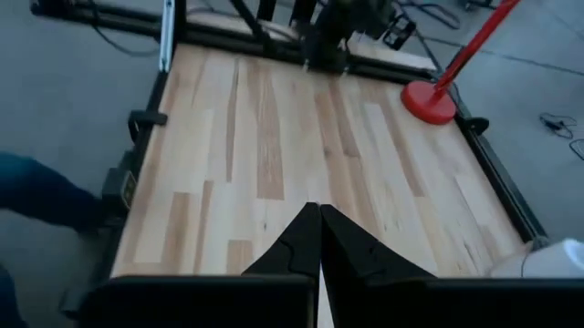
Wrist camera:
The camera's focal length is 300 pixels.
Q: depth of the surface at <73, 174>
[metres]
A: ~1.288 meters
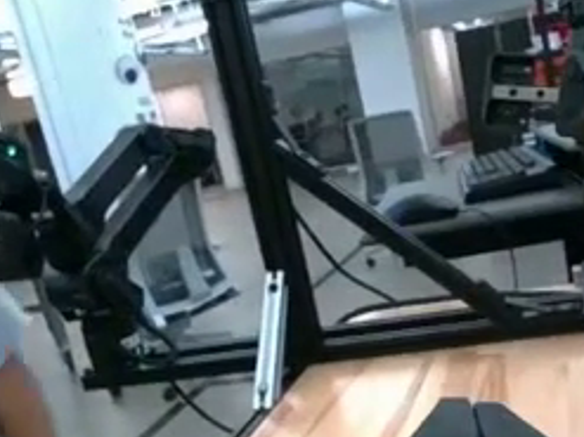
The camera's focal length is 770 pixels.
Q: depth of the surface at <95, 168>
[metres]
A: ~0.938 meters
